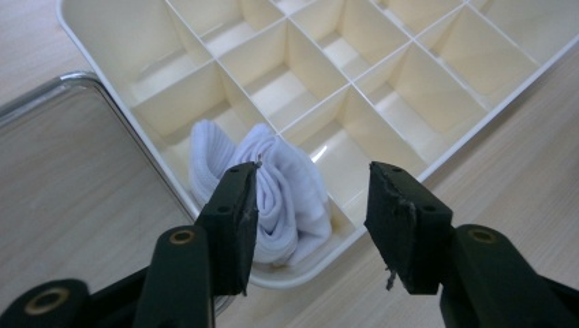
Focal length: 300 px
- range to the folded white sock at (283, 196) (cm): 15.5
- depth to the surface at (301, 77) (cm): 23.0
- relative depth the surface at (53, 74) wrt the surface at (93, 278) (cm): 4.3
